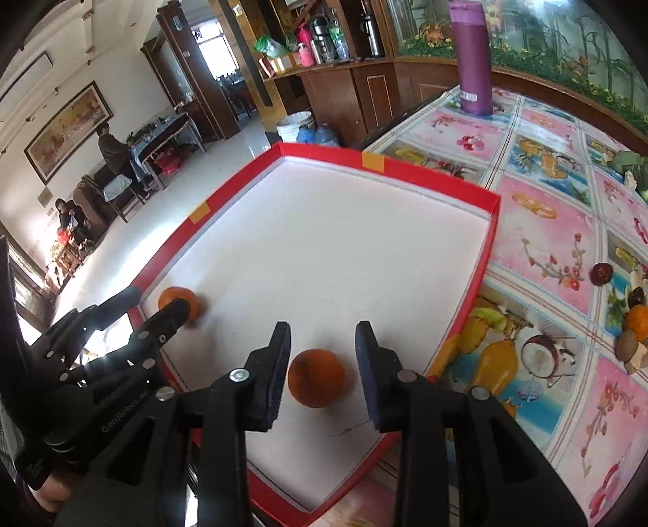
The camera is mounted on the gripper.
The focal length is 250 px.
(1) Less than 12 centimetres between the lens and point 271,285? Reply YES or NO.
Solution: NO
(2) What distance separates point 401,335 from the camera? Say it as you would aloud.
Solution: Fourteen centimetres
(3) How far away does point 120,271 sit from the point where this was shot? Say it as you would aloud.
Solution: One hundred eighty-seven centimetres
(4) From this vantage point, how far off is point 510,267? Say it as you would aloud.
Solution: Fifteen centimetres
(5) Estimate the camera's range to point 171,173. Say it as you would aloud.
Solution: Three hundred six centimetres
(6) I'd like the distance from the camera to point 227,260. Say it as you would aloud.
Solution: Twenty-two centimetres
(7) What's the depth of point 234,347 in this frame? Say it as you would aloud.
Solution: Seventeen centimetres
